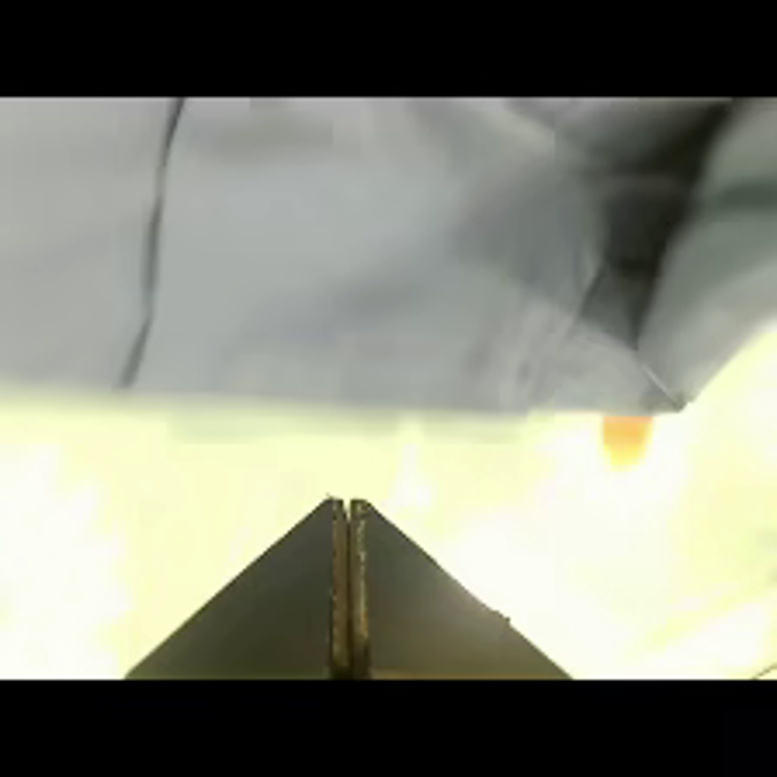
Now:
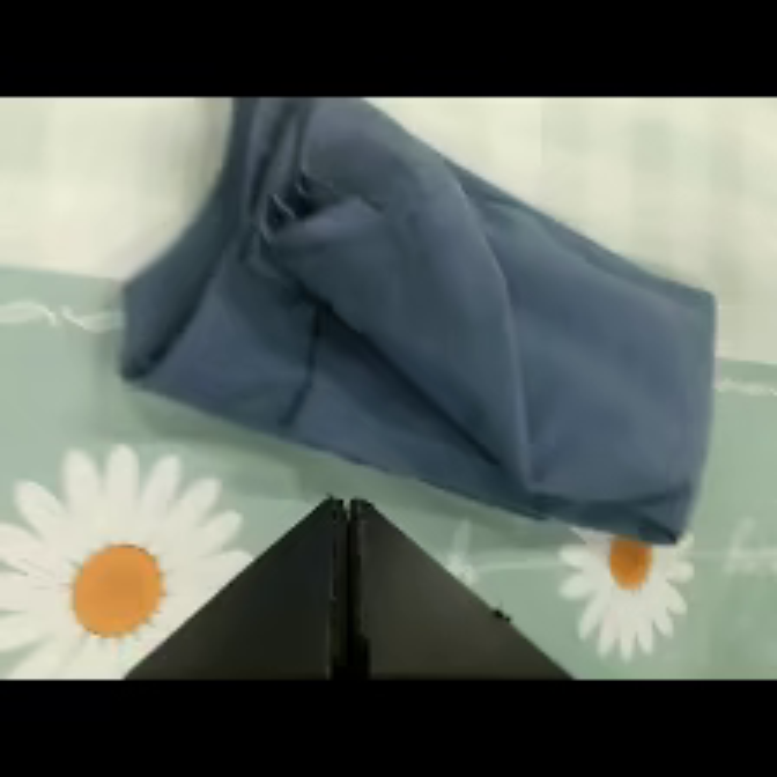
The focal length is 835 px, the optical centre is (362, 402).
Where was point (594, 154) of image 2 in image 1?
out of view
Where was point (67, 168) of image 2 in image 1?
out of view
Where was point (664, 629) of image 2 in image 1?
[663, 514]
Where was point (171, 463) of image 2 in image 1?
out of view
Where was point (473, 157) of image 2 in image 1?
out of view
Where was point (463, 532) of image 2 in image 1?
[414, 458]
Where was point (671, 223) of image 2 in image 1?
out of view
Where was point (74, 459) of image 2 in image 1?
out of view
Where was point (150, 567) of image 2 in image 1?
out of view
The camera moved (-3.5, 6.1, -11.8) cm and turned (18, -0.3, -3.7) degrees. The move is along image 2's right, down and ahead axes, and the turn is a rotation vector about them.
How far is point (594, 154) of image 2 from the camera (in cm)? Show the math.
Same point in image 1: out of view, so can't triangulate
Depth by eye ≈ 50.3 cm
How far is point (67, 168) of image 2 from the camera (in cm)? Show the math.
Same point in image 1: out of view, so can't triangulate
Depth by eye ≈ 34.2 cm
